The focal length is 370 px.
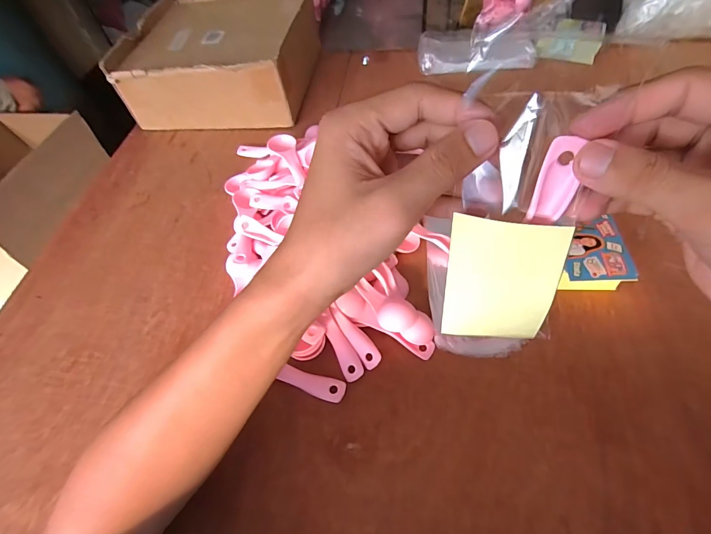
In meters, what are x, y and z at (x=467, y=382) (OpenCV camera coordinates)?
(0.099, 0.102, 0.322)

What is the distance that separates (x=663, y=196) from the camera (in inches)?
5.62

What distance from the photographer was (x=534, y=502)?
26.6cm

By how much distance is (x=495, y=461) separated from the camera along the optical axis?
0.28 meters

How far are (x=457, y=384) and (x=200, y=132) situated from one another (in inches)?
21.14

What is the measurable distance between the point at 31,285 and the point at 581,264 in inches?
23.94

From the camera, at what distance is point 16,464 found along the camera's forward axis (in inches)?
12.95

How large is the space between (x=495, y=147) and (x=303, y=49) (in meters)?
0.56

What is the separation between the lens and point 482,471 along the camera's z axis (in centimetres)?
28.2

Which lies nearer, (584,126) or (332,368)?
(584,126)

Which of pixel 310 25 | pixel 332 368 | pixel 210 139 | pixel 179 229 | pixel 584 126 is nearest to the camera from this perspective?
pixel 584 126

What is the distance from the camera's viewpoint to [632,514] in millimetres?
256

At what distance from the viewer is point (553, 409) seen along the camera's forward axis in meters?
0.30

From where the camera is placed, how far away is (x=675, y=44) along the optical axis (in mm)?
621

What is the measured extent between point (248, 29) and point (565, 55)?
1.730 feet

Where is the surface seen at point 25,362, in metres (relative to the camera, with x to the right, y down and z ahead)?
(-0.343, 0.100, 0.404)

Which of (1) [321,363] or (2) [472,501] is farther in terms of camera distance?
(1) [321,363]

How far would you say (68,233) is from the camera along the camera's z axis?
19.72 inches

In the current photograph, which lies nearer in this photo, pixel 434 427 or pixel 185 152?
pixel 434 427

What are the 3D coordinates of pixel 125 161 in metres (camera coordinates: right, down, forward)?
(-0.345, -0.157, 0.584)

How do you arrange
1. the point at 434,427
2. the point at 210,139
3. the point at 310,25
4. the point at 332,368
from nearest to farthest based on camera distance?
the point at 434,427
the point at 332,368
the point at 210,139
the point at 310,25

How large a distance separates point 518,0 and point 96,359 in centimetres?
89.9

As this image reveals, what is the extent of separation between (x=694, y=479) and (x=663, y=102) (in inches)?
11.14
